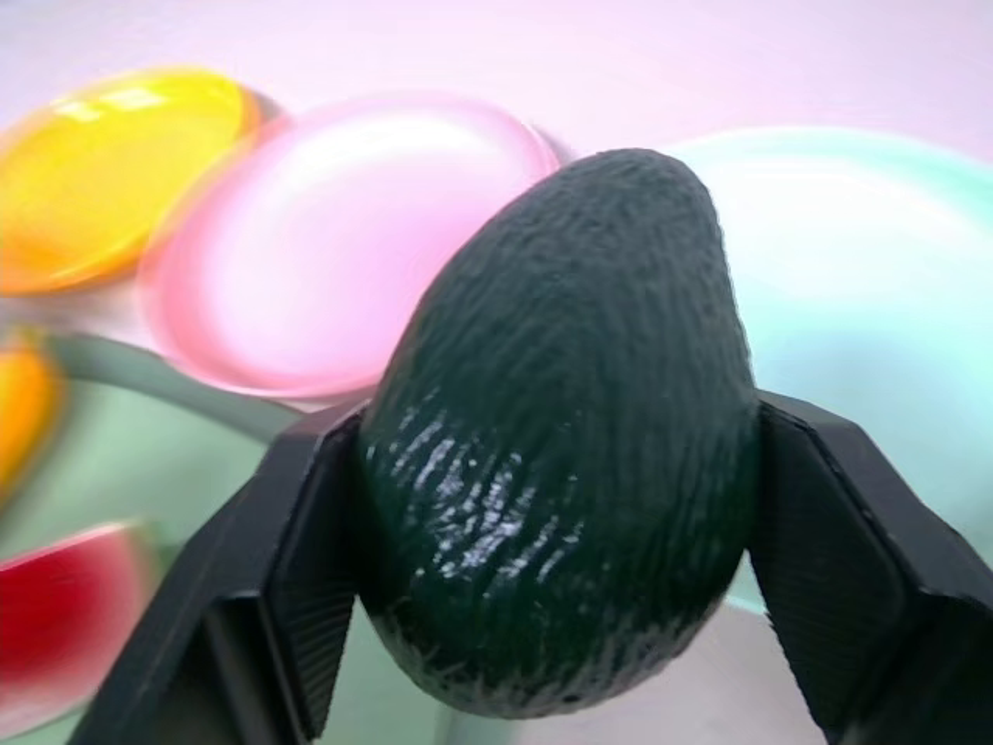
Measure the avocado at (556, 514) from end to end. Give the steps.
True size: about 7.7 cm
Opposite edges: (556, 174), (556, 713)
Size in the image = 713 - 174 = 539 px
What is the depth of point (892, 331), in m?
0.207
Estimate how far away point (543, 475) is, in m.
0.067
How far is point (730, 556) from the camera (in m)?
0.075
